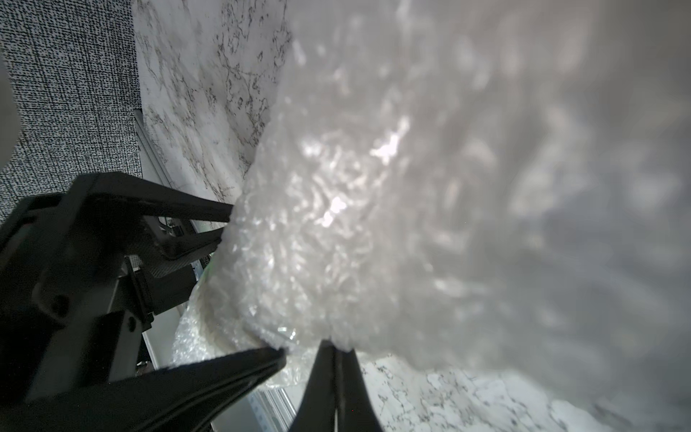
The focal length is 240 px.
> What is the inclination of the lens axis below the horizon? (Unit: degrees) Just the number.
45
